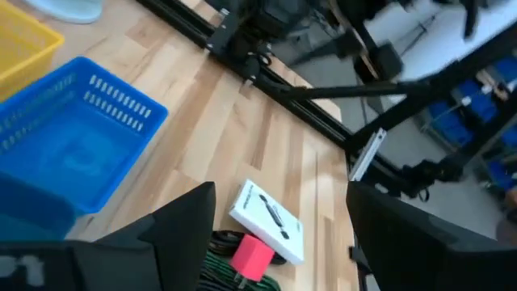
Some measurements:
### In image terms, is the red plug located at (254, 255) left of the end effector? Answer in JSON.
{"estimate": true}

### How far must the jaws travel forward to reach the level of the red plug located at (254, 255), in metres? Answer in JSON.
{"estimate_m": 0.137}

